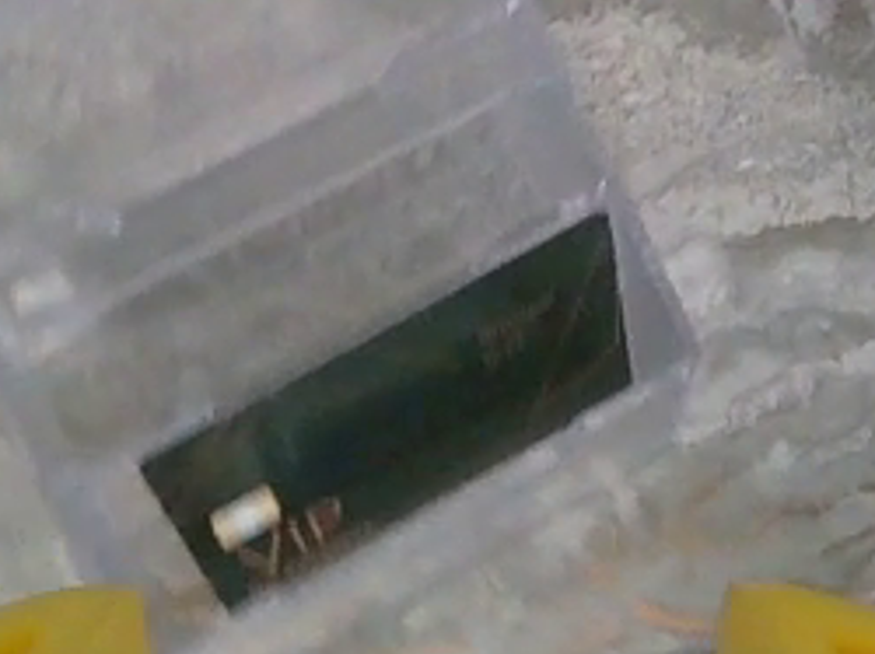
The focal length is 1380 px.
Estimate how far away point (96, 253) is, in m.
0.26
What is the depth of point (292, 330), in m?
0.26
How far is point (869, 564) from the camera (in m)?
0.27
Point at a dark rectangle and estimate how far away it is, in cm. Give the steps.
Location: (491, 368)
Edges: (183, 540), (619, 301)
Size in pixels = √((619 - 183)² + (540 - 301)²) = 497 px
Actual size ≈ 8.5 cm
Depth = focal length · actual size / size in pixels = 1380 · 8.5 / 497 = 23.6 cm
